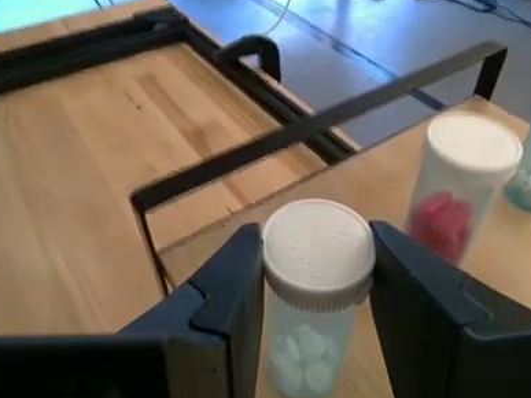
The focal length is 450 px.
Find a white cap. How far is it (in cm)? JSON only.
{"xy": [319, 251], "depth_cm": 9.7}
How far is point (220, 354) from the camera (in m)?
0.057
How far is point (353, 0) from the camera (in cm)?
288.9
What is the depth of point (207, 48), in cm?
58.9
